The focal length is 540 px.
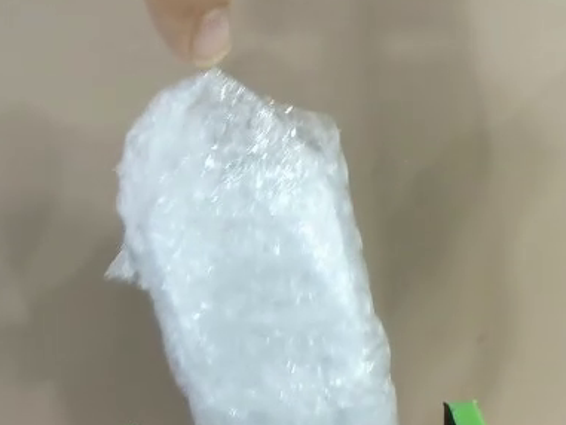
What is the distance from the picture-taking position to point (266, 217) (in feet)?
0.405

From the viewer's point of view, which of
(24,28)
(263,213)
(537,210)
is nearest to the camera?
(263,213)

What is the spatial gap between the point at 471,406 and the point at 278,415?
50 mm

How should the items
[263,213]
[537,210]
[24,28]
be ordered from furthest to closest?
[537,210] > [24,28] > [263,213]

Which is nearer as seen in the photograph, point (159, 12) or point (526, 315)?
point (159, 12)

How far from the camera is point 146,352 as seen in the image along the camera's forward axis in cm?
21.3

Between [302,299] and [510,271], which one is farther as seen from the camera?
[510,271]

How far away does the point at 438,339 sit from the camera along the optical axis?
0.216 metres

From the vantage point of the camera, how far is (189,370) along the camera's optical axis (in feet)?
0.436

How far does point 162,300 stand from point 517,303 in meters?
0.156

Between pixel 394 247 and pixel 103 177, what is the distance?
116mm

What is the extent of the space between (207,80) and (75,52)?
10.1cm

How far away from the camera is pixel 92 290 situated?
20.7 centimetres

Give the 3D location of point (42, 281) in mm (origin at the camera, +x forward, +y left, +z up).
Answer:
(205, 99, -26)

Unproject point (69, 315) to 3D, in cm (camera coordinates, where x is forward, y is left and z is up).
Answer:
(20.9, 8.9, -4.1)

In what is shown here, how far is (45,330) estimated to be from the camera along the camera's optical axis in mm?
209

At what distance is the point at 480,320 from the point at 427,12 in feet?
0.416

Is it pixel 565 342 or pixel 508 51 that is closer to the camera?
pixel 508 51

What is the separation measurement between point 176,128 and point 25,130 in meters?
0.109

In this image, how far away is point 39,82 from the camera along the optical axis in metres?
0.191

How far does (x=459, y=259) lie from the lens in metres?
0.210

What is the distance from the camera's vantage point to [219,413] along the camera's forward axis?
134 mm

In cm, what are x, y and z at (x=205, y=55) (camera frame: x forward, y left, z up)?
(19.2, 2.8, 5.8)
